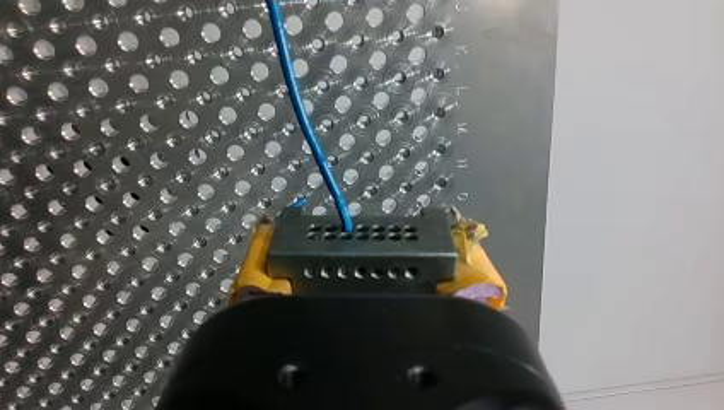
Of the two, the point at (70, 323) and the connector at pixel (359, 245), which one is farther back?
The point at (70, 323)
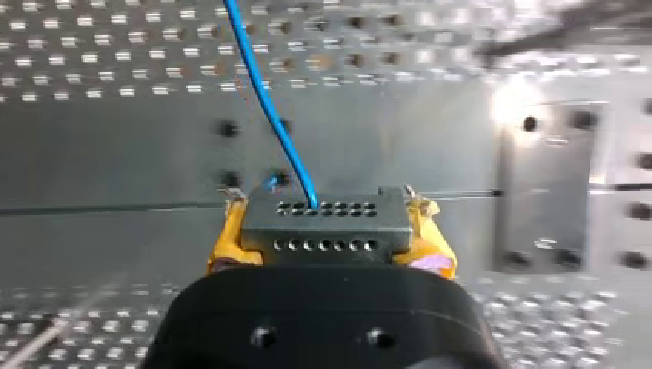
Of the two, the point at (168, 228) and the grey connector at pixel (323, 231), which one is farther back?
The point at (168, 228)
